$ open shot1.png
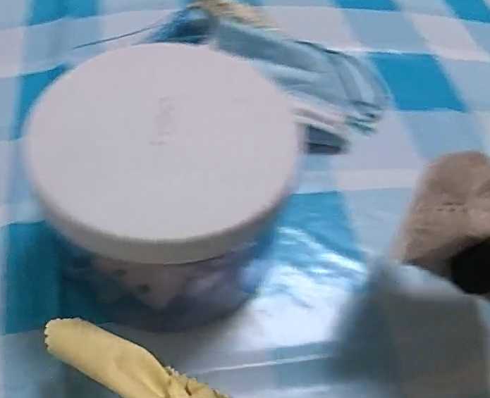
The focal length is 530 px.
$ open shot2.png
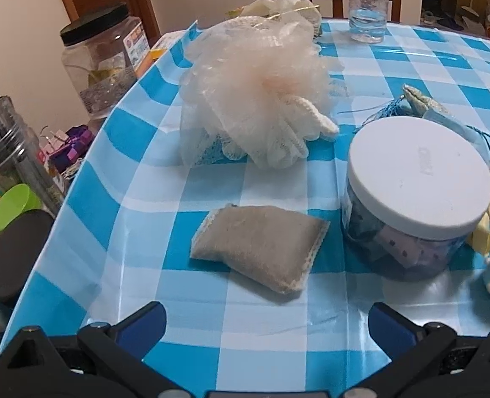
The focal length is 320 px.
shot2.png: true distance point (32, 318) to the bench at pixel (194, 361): 109 millimetres
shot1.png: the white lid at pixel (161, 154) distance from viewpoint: 173 millimetres
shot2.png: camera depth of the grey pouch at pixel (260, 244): 216 millimetres
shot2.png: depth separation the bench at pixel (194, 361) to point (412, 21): 1493 millimetres
